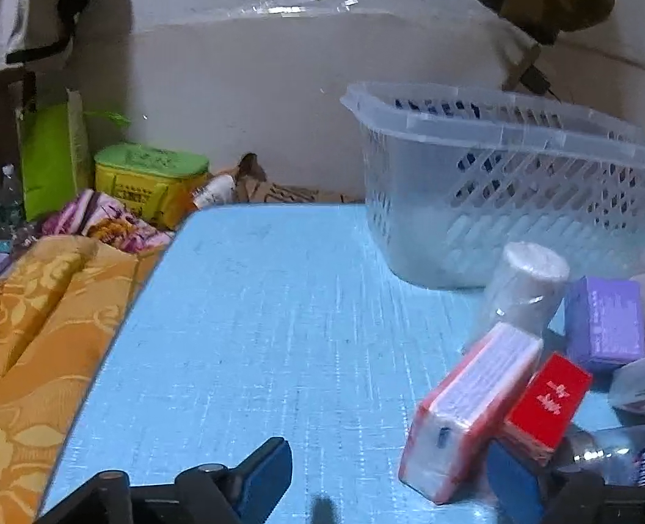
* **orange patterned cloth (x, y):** column 22, row 367
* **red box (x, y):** column 547, row 404
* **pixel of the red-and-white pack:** column 468, row 410
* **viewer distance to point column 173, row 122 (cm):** 107.1
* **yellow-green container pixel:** column 150, row 178
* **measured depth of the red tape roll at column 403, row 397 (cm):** no red tape roll in view
